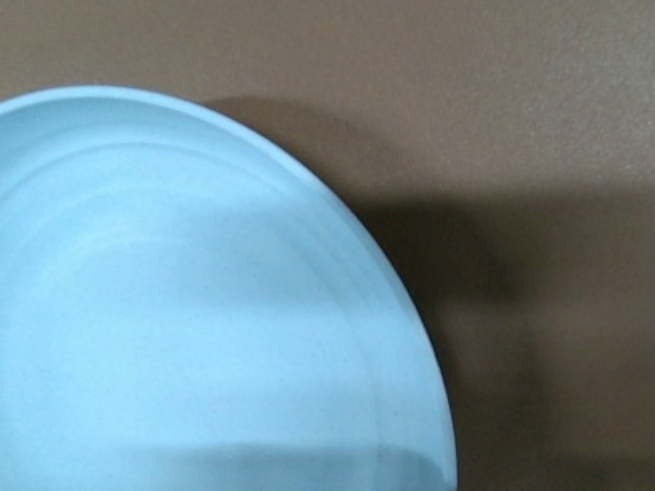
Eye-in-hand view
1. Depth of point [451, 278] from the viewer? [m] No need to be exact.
0.17 meters or so.
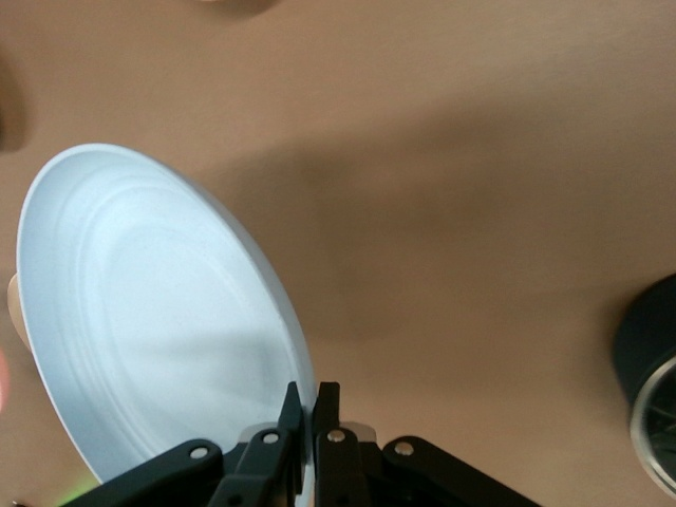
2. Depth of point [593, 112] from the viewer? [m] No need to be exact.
0.29 meters or so.
